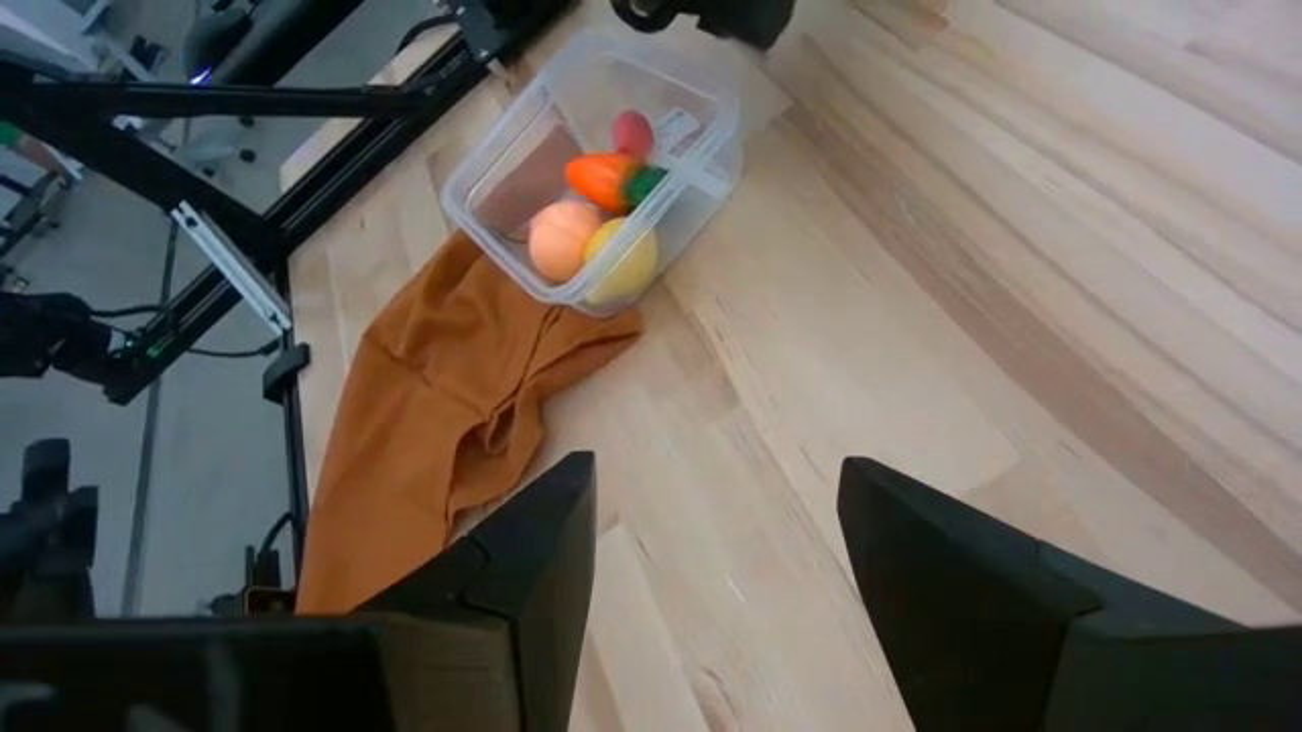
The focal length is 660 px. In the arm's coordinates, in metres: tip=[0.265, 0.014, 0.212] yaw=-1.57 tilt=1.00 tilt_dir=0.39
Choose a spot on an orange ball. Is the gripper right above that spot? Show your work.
Orange ball: at (566, 222)
Where the gripper would land: (942, 647)
Error right in the image ~ -0.160 m
Error up in the image ~ 0.255 m
Image right, in the arm's axes = (cos(yaw), sin(yaw)) = (cos(-1.57), sin(-1.57)) = (0.001, -1.000)
Image up, in the arm's axes = (-sin(yaw), cos(yaw)) = (1.000, 0.001)
Move = error right * image right + error up * image up = -0.160 * (0.001, -1.000) + 0.255 * (1.000, 0.001) = (0.255, 0.160) m
New position = tip + move = (0.265, 0.014) + (0.255, 0.160) = (0.520, 0.174) m
Distance to move = sqrt(0.255**2 + 0.160**2) = 0.301 m
Lined up (within 0.02 m)? 0.301 >= 0.02, so no
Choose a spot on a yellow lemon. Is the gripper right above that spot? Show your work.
Yellow lemon: at (631, 275)
Where the gripper would land: (942, 647)
Error right in the image ~ -0.124 m
Error up in the image ~ 0.212 m
Image right, in the arm's axes = (cos(yaw), sin(yaw)) = (cos(-1.57), sin(-1.57)) = (0.001, -1.000)
Image up, in the arm's axes = (-sin(yaw), cos(yaw)) = (1.000, 0.001)
Move = error right * image right + error up * image up = -0.124 * (0.001, -1.000) + 0.212 * (1.000, 0.001) = (0.212, 0.124) m
New position = tip + move = (0.265, 0.014) + (0.212, 0.124) = (0.477, 0.138) m
Distance to move = sqrt(0.212**2 + 0.124**2) = 0.246 m
Lined up (within 0.02 m)? 0.246 >= 0.02, so no
